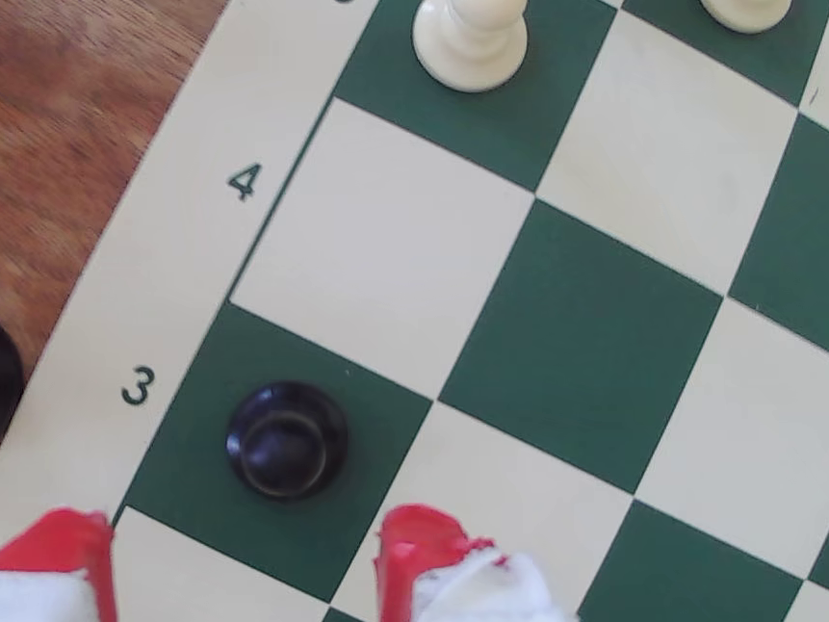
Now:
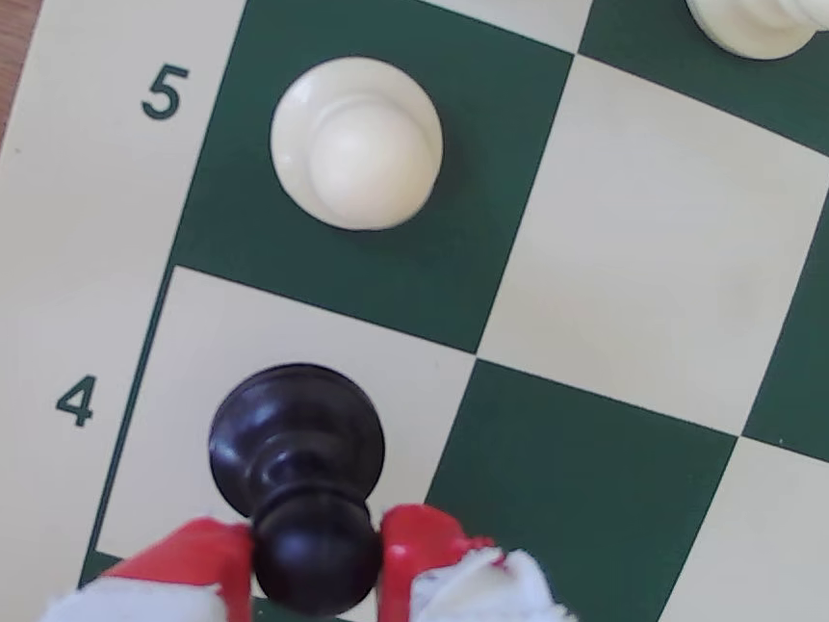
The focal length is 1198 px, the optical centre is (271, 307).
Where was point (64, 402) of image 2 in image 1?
[234, 180]
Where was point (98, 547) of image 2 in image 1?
[233, 299]
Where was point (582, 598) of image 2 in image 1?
[602, 412]
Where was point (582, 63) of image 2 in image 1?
[623, 15]
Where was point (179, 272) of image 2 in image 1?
[336, 102]
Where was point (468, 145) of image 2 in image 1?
[542, 56]
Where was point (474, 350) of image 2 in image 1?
[534, 190]
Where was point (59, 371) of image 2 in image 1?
[235, 156]
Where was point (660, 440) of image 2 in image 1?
[662, 292]
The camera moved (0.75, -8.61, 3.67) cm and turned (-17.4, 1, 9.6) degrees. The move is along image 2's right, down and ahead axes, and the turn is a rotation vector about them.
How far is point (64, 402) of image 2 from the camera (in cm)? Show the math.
Same point in image 1: (234, 180)
Lens distortion: small
Without the rotation = (234, 180) rotated by (17.4, -1, -9.6) degrees = (154, -200)
Shift in y = -200 − 402 = -602 px
Pixels from centre = -200 − 307 = -507 px
Depth = (focal length × move down − pixels from centre × move ahead) / shift = (1198 × (-8.61) − (-507) × 3.67) / (-602) = (-10314.78 − (-1860.69)) / (-602) = -8454.09 / (-602) = 14.0 cm
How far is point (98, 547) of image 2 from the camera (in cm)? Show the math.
Same point in image 1: (233, 299)
Lens distortion: small
Without the rotation = (233, 299) rotated by (17.4, -1, -9.6) degrees = (177, -67)
Shift in y = -67 − 547 = -614 px
Pixels from centre = -67 − 307 = -374 px
Depth = (focal length × move down − pixels from centre × move ahead) / shift = (1198 × (-8.61) − (-374) × 3.67) / (-614) = (-10314.78 − (-1372.58)) / (-614) = -8942.2 / (-614) = 14.6 cm
